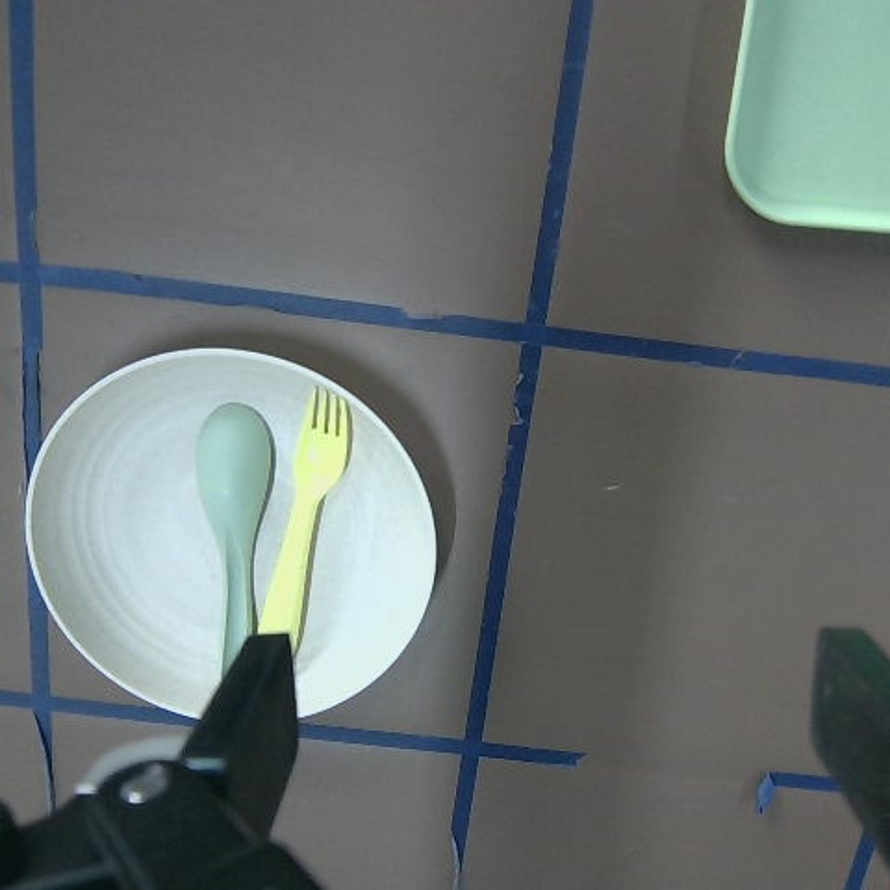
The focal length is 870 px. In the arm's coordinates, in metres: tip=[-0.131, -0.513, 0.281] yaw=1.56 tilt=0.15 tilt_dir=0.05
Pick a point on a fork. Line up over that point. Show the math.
Fork: pixel (305, 527)
Going straight down, the gripper lands at: (519, 327)
Offset right in the picture ≈ -0.109 m
Offset up in the picture ≈ -0.096 m
Picture right, in the arm's axes = (cos(yaw), sin(yaw)) = (cos(1.56), sin(1.56)) = (0.011, 1.000)
Picture up, in the arm's axes = (-sin(yaw), cos(yaw)) = (-1.000, 0.011)
Move = offset right × picture right + offset up × picture up = -0.109 × (0.011, 1.000) + (-0.096) × (-1.000, 0.011) = (0.095, -0.110) m
Goal = tip + move = (-0.131, -0.513) + (0.095, -0.110) = (-0.036, -0.623) m
Distance to move = √(0.095² + (-0.110)²) = 0.145 m
Lined up before the move (within 0.02 m)? 0.145 ≥ 0.02, so no
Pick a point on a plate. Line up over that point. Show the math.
Plate: pixel (125, 559)
Going straight down, the gripper lands at: (519, 327)
Offset right in the picture ≈ -0.205 m
Offset up in the picture ≈ -0.115 m
Picture right, in the arm's axes = (cos(yaw), sin(yaw)) = (cos(1.56), sin(1.56)) = (0.011, 1.000)
Picture up, in the arm's axes = (-sin(yaw), cos(yaw)) = (-1.000, 0.011)
Move = offset right × picture right + offset up × picture up = -0.205 × (0.011, 1.000) + (-0.115) × (-1.000, 0.011) = (0.113, -0.206) m
Goal = tip + move = (-0.131, -0.513) + (0.113, -0.206) = (-0.018, -0.719) m
Distance to move = √(0.113² + (-0.206)²) = 0.235 m
Lined up before the move (within 0.02 m)? 0.235 ≥ 0.02, so no
